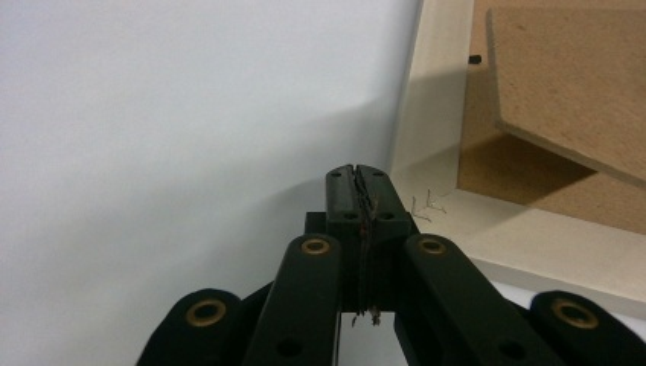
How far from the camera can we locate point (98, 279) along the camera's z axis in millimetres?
121

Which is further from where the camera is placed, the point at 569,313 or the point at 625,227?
the point at 625,227

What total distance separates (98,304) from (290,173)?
0.280 ft

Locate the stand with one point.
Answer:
(572, 84)

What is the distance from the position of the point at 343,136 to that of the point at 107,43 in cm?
13.2

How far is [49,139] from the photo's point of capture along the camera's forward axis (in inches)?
5.63

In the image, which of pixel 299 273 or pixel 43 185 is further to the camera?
pixel 43 185

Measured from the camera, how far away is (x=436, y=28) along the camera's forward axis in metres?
0.179

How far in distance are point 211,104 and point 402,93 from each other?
0.092 metres

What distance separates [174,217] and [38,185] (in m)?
0.058

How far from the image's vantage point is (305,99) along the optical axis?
0.521 ft

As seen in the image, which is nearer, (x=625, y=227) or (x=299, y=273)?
(x=299, y=273)

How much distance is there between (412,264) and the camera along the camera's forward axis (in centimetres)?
6.5

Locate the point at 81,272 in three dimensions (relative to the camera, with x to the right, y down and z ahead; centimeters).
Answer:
(-8.9, 3.3, 12.1)

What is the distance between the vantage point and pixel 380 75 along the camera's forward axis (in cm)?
16.6

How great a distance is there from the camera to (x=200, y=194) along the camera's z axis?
13.7 centimetres

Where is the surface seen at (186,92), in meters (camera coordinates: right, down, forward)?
(-0.066, -0.044, 0.158)

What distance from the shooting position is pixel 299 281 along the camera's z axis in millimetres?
61
